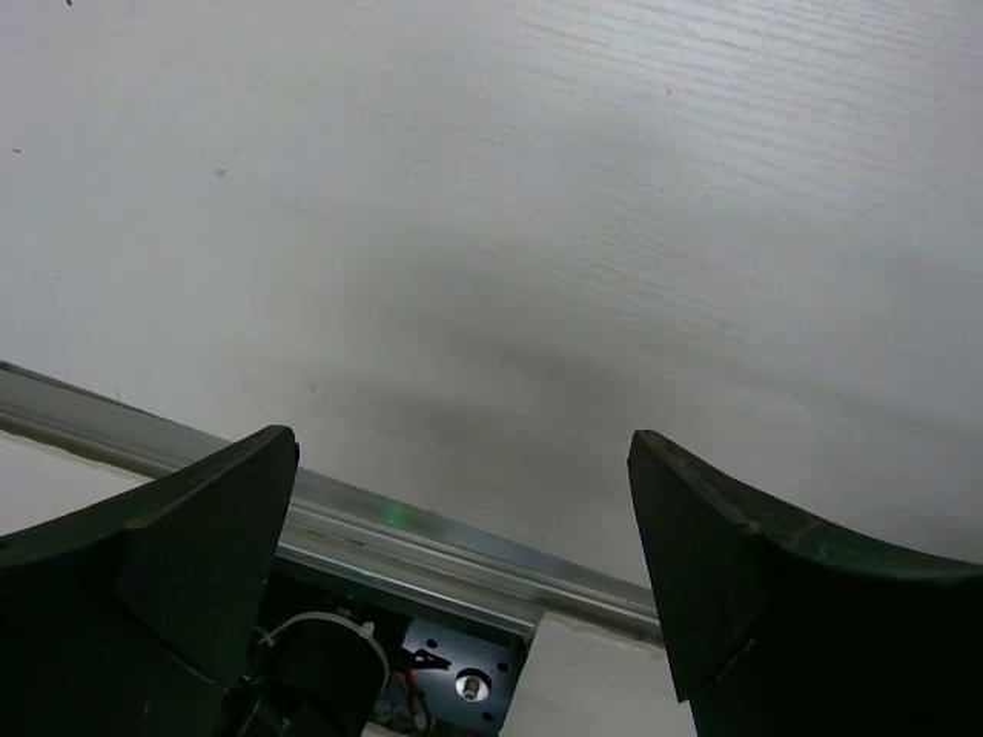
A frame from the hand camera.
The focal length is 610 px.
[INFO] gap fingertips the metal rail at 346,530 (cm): 21.5
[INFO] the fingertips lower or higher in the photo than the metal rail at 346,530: higher
